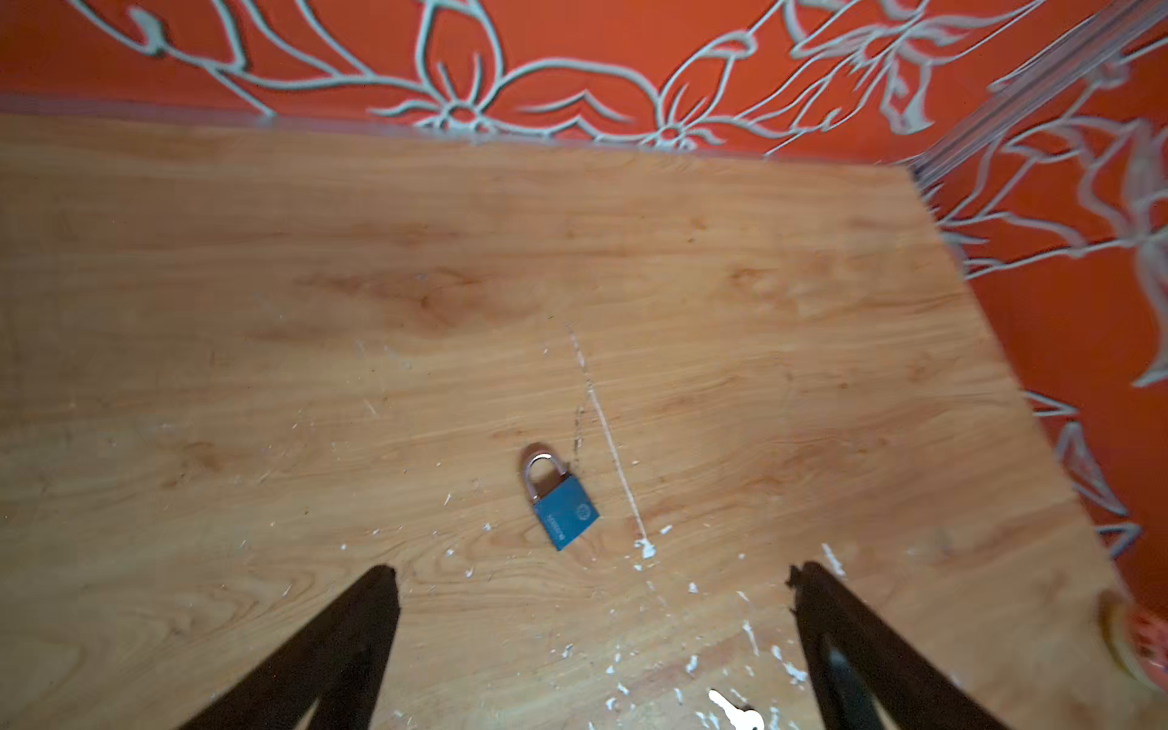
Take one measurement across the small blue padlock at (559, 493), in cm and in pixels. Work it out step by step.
Actual size ≈ 3.6 cm
Edges: (534, 509), (579, 482)
Apparent size = √((579 − 534)² + (509 − 482)²) = 52 px
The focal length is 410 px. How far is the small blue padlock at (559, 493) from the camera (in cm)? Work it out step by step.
Distance from the camera = focal length × actual size / apparent size = 410 × 3.6 / 52 = 28.4 cm
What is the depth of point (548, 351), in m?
0.341
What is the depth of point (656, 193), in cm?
43.8
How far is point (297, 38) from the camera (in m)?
0.311
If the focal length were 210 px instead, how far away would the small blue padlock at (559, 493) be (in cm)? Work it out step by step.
Distance from the camera = focal length × actual size / apparent size = 210 × 3.6 / 52 = 14.5 cm
